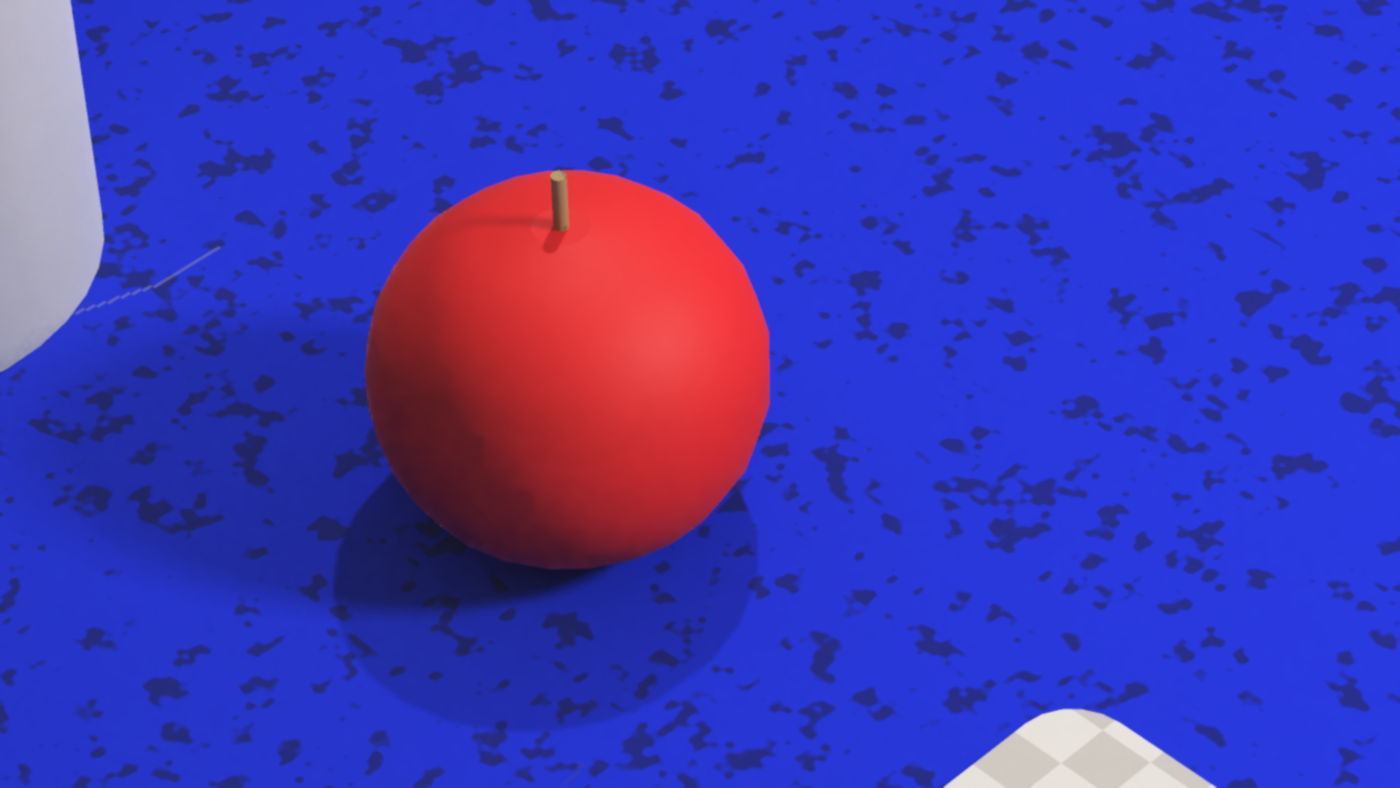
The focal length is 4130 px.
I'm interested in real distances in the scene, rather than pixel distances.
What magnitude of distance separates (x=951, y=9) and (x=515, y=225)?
0.544 feet

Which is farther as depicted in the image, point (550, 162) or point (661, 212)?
point (550, 162)

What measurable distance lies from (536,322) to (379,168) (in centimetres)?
12.6

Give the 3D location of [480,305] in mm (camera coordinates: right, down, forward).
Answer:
(-34, -14, 640)

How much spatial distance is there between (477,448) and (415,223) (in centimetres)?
11.1

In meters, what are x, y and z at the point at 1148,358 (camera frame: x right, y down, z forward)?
(0.077, -0.006, 0.712)

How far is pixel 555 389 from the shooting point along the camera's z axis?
0.635 metres

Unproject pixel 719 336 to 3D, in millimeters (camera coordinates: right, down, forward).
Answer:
(3, -9, 646)

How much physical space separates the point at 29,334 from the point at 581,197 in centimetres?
11.8

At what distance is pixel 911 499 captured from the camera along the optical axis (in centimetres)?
68.7

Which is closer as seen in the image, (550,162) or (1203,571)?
(1203,571)

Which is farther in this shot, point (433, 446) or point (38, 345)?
point (38, 345)

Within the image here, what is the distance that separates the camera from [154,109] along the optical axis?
0.768 metres

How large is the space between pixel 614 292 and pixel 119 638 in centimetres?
10.1

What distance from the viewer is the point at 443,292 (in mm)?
644

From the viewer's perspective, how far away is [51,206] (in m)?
0.708

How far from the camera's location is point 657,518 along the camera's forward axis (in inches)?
25.58

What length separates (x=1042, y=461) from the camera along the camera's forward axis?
0.693 m

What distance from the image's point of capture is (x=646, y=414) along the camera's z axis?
0.638m

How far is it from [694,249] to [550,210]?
2.3 centimetres

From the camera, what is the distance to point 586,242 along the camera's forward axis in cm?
64.4
